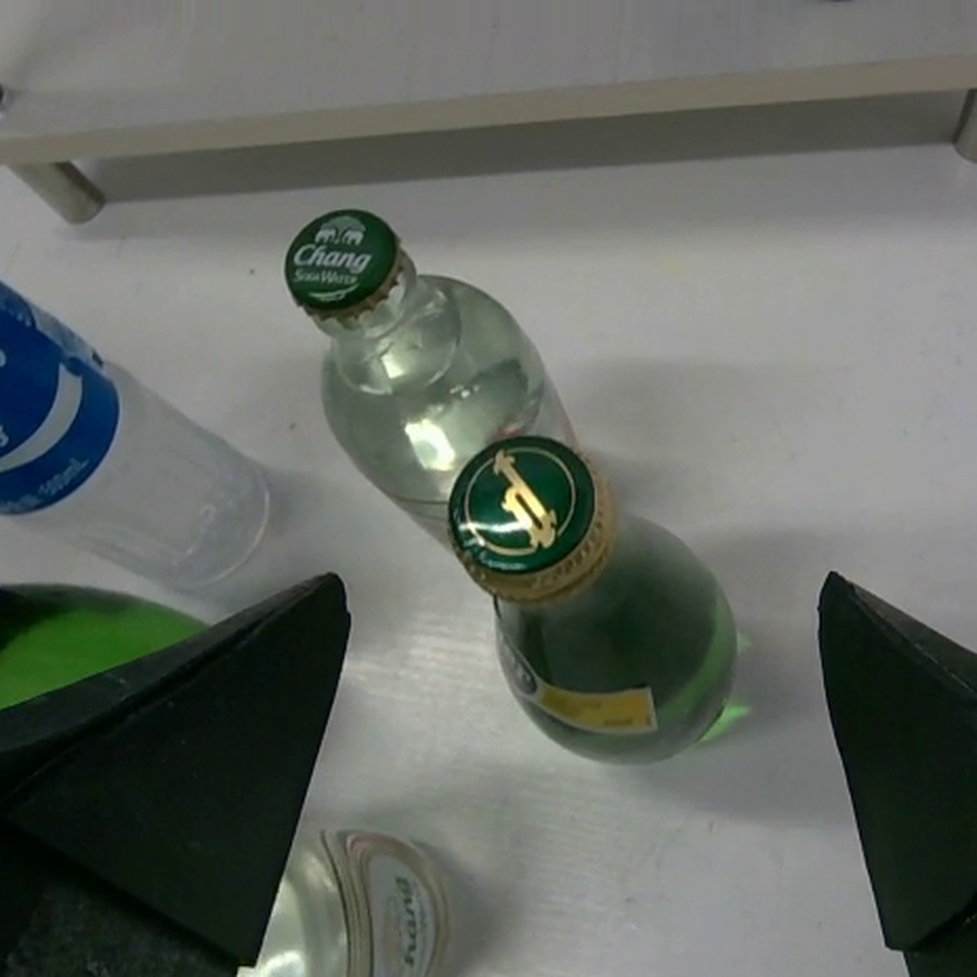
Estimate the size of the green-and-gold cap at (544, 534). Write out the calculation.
Real size ≈ 2.9 cm
Endpoints: (471, 461), (590, 580)
Size in pixels = √((590 − 471)² + (580 − 461)²) = 168 px
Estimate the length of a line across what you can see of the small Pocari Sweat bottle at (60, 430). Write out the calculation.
Real size ≈ 5.7 cm
Endpoints: (6, 514), (105, 363)
Size in pixels = √((105 − 6)² + (514 − 363)²) = 181 px
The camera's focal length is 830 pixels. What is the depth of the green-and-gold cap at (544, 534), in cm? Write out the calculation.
Distance = focal length × real size / size in pixels = 830 × 2.9 / 168 = 14.3 cm
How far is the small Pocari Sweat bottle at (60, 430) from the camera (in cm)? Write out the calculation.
Distance = focal length × real size / size in pixels = 830 × 5.7 / 181 = 26.1 cm
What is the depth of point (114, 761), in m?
0.081
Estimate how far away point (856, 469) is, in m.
0.325
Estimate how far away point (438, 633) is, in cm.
32.7
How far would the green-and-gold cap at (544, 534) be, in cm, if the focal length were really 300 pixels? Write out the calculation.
Distance = focal length × real size / size in pixels = 300 × 2.9 / 168 = 5.2 cm
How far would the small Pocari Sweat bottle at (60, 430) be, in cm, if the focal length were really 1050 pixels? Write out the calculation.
Distance = focal length × real size / size in pixels = 1050 × 5.7 / 181 = 33.1 cm
